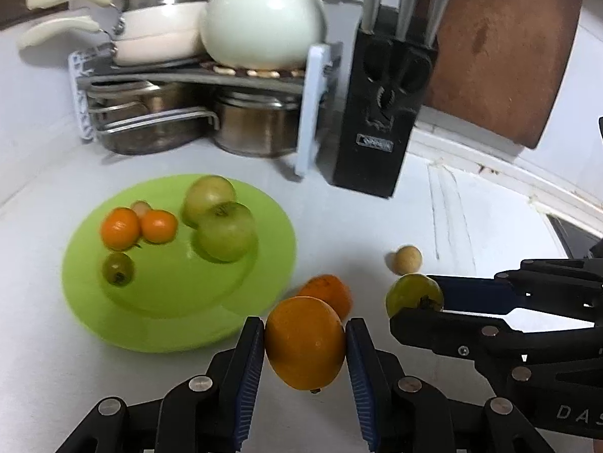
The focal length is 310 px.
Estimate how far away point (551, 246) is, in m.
0.37
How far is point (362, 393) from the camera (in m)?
0.08
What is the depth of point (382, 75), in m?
0.28
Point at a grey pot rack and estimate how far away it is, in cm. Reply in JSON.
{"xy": [207, 76], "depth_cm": 30.6}
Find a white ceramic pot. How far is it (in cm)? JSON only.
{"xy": [265, 18], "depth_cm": 25.6}
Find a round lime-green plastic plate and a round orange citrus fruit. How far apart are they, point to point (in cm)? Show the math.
Round lime-green plastic plate: at (157, 324), depth ~ 20.2 cm
Round orange citrus fruit: at (306, 343), depth ~ 10.7 cm
Gap across the image ~ 10.9 cm
Depth gap = 20.2 - 10.7 = 9.5 cm
Distance = sqrt(gap across the image**2 + depth gap**2) = sqrt(10.9**2 + 9.5**2) = 14.5 cm
